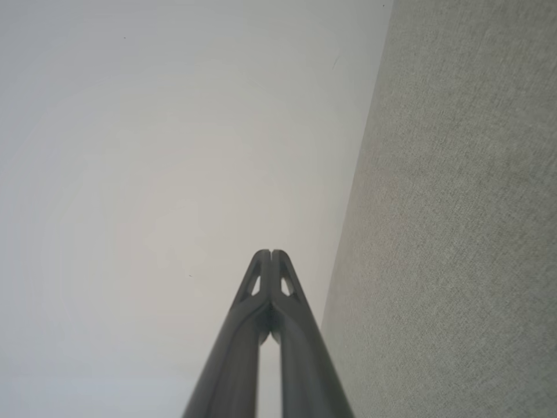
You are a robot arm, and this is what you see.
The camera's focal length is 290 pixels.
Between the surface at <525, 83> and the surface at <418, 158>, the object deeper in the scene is the surface at <418, 158>.
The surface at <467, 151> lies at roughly 6.9in from the camera.
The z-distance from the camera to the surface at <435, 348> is 8.2in.
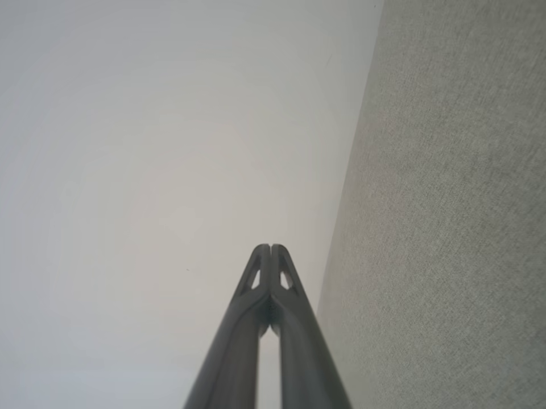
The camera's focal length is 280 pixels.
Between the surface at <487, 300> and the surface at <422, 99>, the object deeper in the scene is the surface at <422, 99>.
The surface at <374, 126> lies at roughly 12.0in from the camera.
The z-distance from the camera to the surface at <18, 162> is 18.3in.
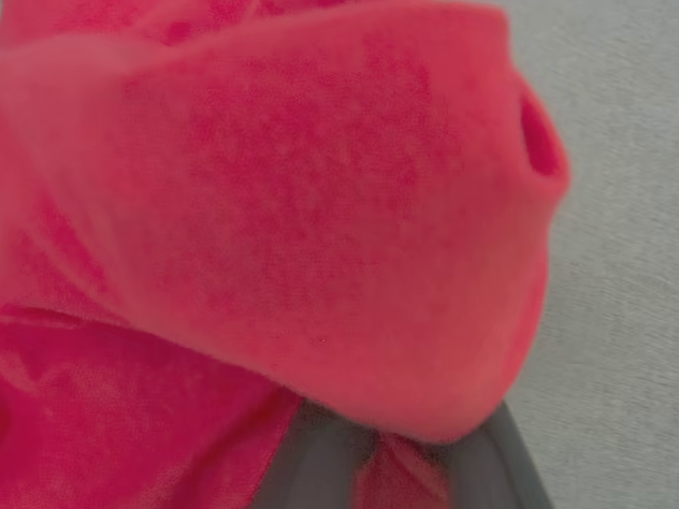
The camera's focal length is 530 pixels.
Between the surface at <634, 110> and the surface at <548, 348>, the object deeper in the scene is the surface at <634, 110>.
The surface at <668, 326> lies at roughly 9.4in from the camera.
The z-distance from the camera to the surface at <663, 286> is 9.5in.
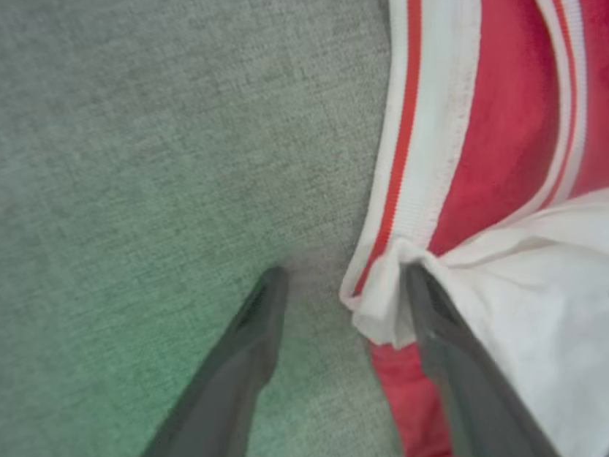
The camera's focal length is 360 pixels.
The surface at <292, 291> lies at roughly 4.4in from the camera.
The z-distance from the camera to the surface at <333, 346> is 4.7in.
